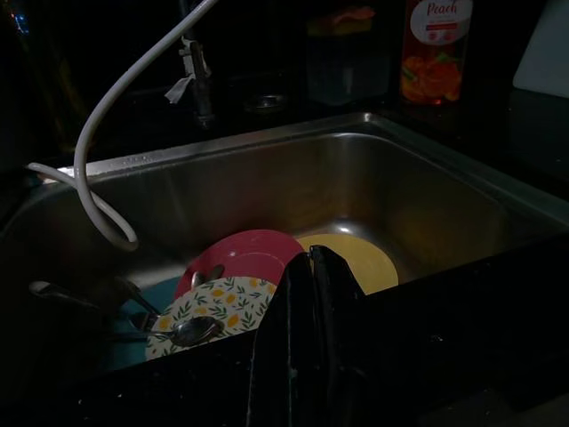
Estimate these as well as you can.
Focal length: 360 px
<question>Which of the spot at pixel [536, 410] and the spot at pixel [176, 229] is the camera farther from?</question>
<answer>the spot at pixel [176, 229]</answer>
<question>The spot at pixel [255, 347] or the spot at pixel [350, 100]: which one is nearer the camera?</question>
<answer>the spot at pixel [255, 347]</answer>
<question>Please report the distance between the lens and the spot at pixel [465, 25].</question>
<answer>0.491 meters</answer>
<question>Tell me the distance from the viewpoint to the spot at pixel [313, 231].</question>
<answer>0.639 meters</answer>
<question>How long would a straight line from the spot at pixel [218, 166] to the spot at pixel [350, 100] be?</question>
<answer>0.251 meters</answer>
